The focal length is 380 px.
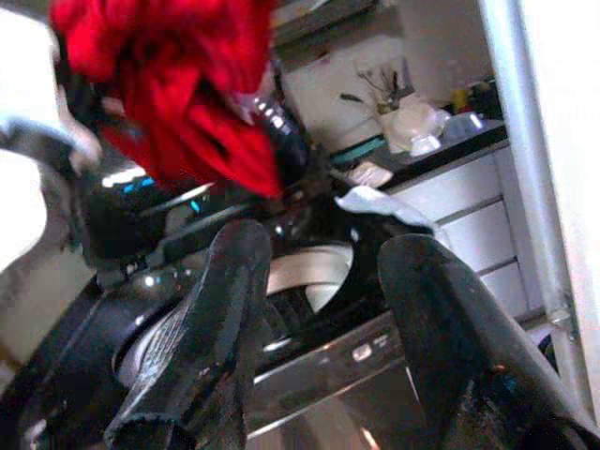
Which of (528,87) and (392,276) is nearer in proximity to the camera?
(392,276)

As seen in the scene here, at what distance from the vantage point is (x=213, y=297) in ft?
0.223

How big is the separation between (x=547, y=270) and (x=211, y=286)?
334 millimetres

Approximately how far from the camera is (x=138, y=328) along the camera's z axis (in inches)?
30.90

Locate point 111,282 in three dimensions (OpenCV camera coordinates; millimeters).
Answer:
(-414, 137, 832)

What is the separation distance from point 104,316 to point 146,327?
8.8 cm

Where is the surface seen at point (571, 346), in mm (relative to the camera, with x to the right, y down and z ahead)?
(238, 111, 333)

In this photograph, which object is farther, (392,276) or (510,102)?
(510,102)

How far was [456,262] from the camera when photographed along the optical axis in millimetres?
84

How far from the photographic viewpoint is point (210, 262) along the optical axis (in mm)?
81

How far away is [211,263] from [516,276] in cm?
60.5

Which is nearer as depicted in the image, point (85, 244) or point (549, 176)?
point (549, 176)

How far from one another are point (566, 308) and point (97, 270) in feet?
2.718

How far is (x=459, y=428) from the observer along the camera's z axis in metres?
0.065

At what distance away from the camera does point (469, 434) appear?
0.064m

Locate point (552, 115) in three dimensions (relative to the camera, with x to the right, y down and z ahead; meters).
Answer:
(0.168, -0.070, 0.253)

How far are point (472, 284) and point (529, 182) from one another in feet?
0.887

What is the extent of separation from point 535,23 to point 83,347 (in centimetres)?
75.6

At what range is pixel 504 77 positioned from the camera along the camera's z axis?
0.271m

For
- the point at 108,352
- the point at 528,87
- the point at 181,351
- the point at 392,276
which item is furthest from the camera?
the point at 108,352

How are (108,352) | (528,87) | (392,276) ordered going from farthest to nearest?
(108,352) > (528,87) > (392,276)

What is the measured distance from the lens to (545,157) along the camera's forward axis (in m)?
0.278

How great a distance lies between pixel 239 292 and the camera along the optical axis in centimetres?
7.0
